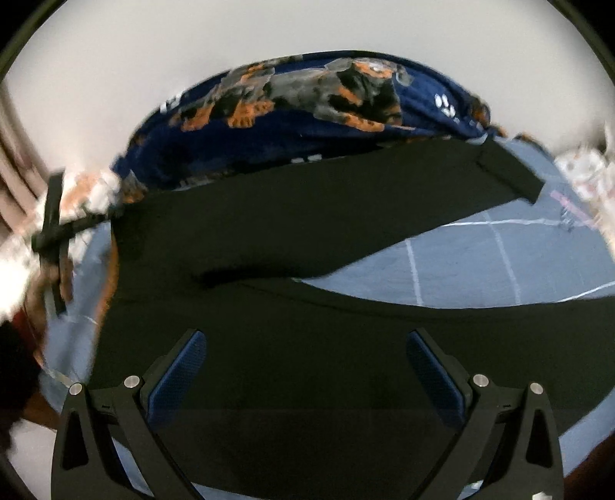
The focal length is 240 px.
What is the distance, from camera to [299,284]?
222 millimetres

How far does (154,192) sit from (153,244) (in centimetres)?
17.6

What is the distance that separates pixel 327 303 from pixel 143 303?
22.8 cm

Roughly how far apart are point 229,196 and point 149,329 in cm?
21.1

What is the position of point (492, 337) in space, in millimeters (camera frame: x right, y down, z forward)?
(166, 68, 154)

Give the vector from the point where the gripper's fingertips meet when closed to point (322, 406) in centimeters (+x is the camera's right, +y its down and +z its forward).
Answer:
(1.2, 7.6, 2.9)

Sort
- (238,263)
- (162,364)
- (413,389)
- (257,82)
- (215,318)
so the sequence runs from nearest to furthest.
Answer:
(162,364) < (413,389) < (215,318) < (238,263) < (257,82)

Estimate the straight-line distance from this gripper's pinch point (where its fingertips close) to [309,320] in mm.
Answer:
74

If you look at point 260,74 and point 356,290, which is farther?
point 260,74

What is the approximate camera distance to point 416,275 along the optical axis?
218 millimetres

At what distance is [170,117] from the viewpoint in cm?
35.9

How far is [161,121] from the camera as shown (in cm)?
37.6

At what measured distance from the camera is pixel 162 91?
378 millimetres

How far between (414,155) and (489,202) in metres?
0.14

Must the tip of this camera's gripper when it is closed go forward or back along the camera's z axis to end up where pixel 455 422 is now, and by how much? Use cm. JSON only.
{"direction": "back", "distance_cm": 7.4}

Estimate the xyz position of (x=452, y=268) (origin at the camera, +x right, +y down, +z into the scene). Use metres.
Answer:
(0.153, 0.008, 0.214)

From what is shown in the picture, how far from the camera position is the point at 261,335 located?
20.1 cm

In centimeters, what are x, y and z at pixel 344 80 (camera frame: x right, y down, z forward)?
(5.9, -27.3, 27.9)

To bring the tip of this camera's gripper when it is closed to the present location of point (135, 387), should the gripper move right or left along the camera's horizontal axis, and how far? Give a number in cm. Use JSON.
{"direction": "left", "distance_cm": 6.4}

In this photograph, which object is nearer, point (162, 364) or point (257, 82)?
point (162, 364)

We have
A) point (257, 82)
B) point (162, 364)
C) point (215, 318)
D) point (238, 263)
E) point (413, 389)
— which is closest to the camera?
point (162, 364)

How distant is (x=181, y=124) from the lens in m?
0.34

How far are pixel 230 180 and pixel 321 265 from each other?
22.2 cm

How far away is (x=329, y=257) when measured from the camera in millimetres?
248

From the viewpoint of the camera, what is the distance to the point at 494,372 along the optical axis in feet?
0.44

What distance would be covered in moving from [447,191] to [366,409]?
0.28m

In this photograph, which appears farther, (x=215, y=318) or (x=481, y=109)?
(x=481, y=109)
